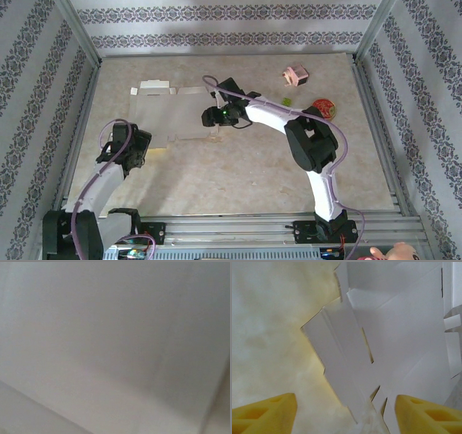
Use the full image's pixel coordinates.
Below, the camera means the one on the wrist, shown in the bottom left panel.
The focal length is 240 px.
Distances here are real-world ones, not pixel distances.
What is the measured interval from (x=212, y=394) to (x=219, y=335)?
0.029m

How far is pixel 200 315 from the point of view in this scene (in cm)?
12.2

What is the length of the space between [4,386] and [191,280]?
5.96 inches

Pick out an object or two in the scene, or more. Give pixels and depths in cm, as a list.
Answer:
- white panel (116,341): 14.2 cm

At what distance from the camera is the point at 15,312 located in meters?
0.182

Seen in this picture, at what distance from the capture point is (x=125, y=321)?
141 millimetres

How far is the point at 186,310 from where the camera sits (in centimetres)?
12.5

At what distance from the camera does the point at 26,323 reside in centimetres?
17.6

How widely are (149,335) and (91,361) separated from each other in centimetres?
4.0

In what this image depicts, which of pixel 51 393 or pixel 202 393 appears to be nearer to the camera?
pixel 202 393

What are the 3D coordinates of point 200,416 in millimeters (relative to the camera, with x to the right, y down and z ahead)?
(43, 34, 119)

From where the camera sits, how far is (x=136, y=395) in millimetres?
135

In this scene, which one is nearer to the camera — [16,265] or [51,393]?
[51,393]

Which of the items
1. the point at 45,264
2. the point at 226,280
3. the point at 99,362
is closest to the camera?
the point at 226,280

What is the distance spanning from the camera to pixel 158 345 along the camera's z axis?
0.430ft

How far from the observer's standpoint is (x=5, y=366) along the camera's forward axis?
184 mm

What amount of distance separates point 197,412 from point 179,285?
0.066 metres

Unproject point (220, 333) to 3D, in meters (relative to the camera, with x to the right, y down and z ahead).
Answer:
(0.051, -0.007, 0.118)
